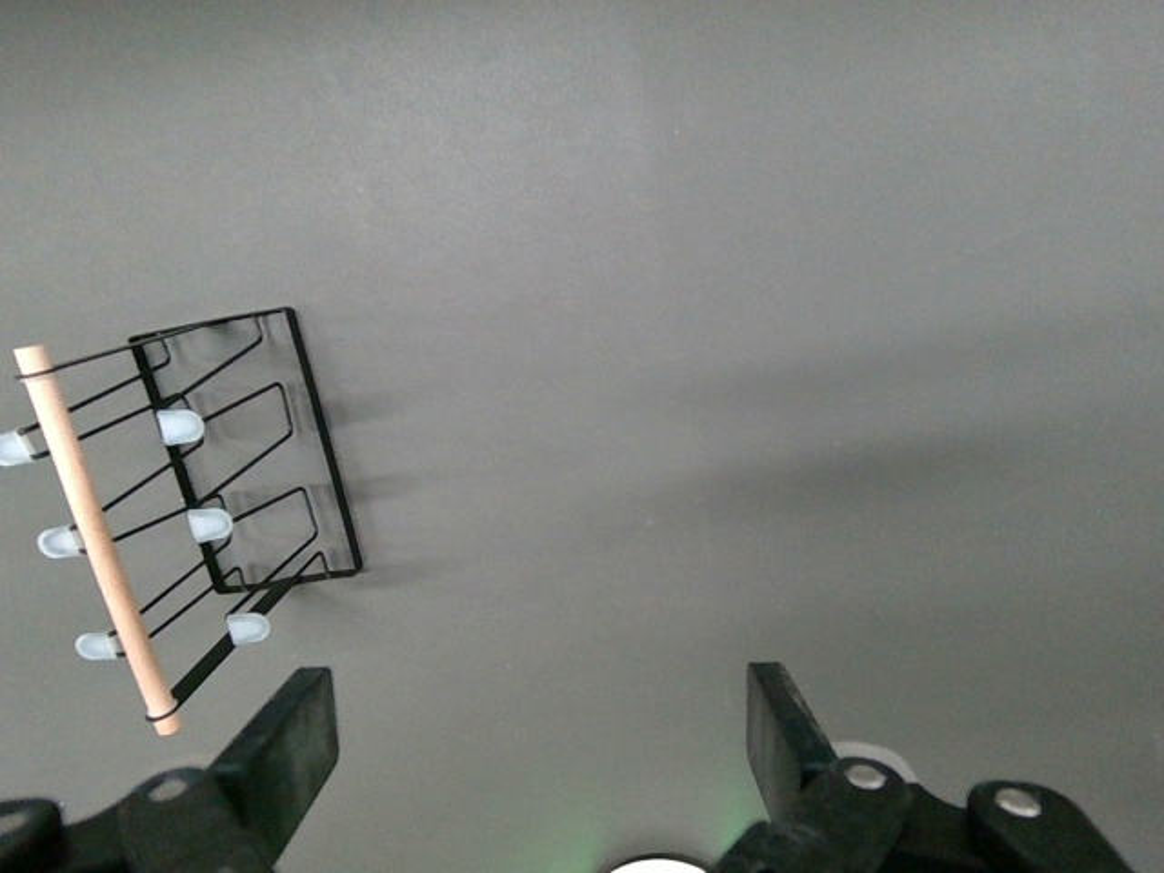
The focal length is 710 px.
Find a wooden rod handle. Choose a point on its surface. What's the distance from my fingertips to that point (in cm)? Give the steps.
Where the fingertips would meet: at (543, 710), depth ~ 16.4 cm
Wooden rod handle: at (46, 395), depth ~ 38.2 cm
Forward = object depth - fingertip depth = 38.2 - 16.4 = 21.8 cm
Right of the fingertips ~ -28.6 cm
Down from the fingertips ~ -8.9 cm
Distance = sqrt(forward**2 + right**2 + down**2) = sqrt(21.8**2 + (-28.6)**2 + (-8.9)**2) = 37.0 cm
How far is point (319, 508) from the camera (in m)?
0.583
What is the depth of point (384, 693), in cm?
63.2
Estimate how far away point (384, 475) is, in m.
0.570
